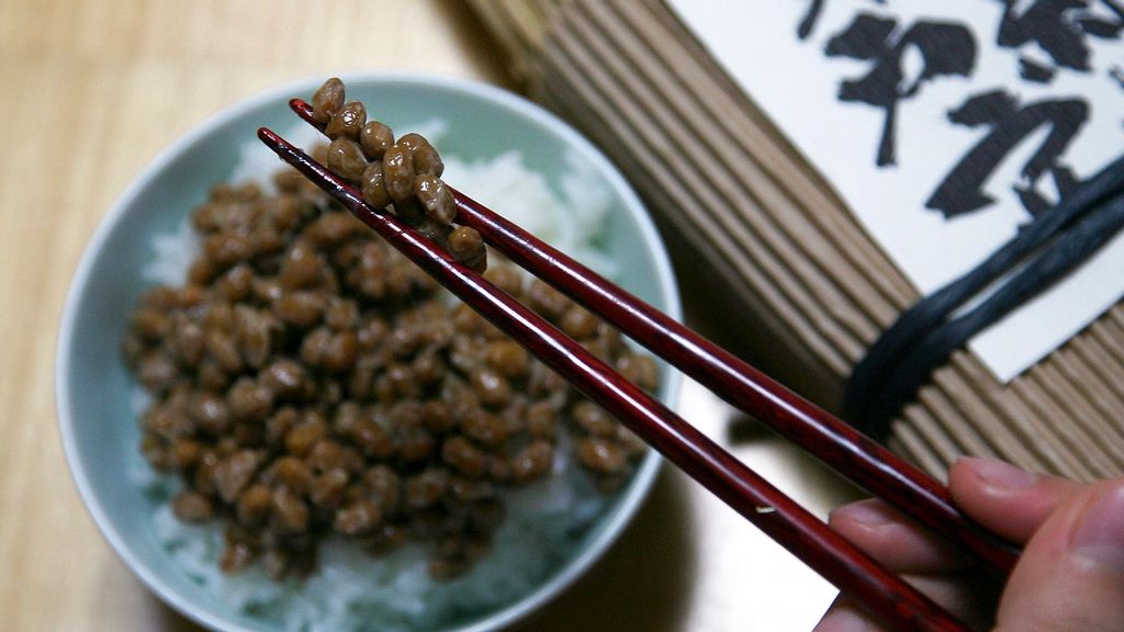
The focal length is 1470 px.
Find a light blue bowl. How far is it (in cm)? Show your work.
Location: (169, 209)
Endpoints: (60, 410), (614, 168)
Apparent span = sqrt((614 - 60)**2 + (410 - 168)**2) = 605 px
Physical span ~ 13.1 cm
Distance from the camera = focal length * physical span / apparent span = 1470 * 13.1 / 605 = 31.8 cm
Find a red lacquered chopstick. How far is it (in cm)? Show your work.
Location: (739, 380)
Endpoints: (294, 99), (1014, 560)
Apparent span = sqrt((1014 - 294)**2 + (560 - 99)**2) = 855 px
Physical span ~ 13.2 cm
Distance from the camera = focal length * physical span / apparent span = 1470 * 13.2 / 855 = 22.7 cm
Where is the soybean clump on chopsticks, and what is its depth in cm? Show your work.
Location: (393, 172)
Endpoints: (315, 96), (485, 264)
Apparent span = sqrt((485 - 315)**2 + (264 - 96)**2) = 239 px
Physical span ~ 3.8 cm
Distance from the camera = focal length * physical span / apparent span = 1470 * 3.8 / 239 = 23.4 cm
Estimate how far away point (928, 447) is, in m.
0.299
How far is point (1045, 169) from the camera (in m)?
0.298
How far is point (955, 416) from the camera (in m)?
0.294
